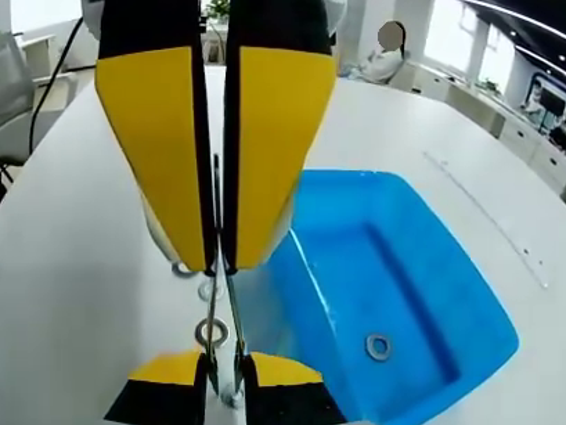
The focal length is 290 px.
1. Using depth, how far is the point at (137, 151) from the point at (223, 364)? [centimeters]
Straight line: 12.8 cm.
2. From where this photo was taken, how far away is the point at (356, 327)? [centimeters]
Around 17.1 cm.
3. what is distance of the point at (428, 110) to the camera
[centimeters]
Depth: 75.6 cm.
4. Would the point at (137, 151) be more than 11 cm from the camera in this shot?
nope
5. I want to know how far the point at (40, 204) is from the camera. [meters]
0.196 m or so.
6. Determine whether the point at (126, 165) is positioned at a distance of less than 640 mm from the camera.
yep
